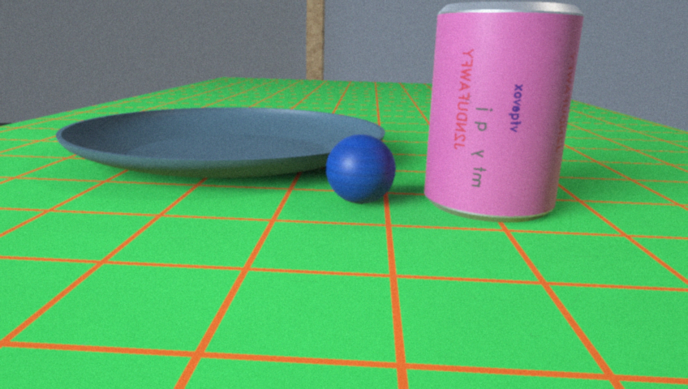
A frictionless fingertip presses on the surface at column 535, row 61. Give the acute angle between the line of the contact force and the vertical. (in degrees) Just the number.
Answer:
90
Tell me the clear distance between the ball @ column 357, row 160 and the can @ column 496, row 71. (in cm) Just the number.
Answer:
1.9
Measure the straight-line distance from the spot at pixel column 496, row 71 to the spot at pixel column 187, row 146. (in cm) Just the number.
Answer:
27.2
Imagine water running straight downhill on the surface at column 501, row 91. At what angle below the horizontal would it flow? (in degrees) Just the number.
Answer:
90
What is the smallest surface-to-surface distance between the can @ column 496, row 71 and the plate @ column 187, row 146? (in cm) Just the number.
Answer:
5.0
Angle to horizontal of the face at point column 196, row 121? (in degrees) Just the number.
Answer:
27
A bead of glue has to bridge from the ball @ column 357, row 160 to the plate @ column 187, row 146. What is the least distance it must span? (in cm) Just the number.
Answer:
1.2
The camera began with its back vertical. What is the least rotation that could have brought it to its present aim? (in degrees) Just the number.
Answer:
17
